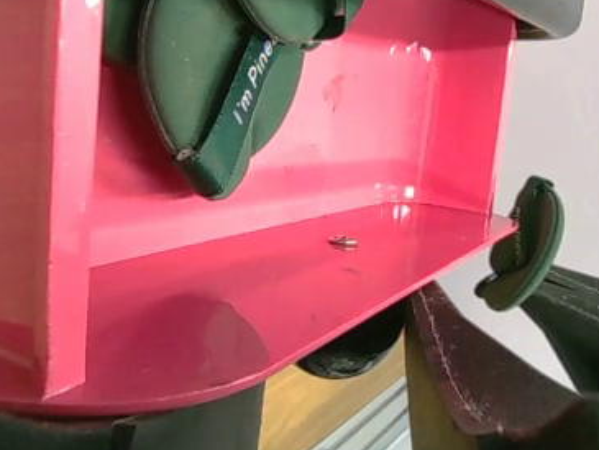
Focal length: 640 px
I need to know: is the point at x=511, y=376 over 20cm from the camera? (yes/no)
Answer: No.
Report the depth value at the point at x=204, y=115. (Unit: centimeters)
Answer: Around 10.1cm.
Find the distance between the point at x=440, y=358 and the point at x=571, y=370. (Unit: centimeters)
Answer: Around 17.7cm.
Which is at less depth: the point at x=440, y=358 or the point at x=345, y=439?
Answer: The point at x=440, y=358.
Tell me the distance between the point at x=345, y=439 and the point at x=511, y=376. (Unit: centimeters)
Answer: Around 49.1cm.
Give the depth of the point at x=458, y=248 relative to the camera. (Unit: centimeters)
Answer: Around 15.4cm.
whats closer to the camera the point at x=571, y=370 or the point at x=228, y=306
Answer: The point at x=228, y=306.
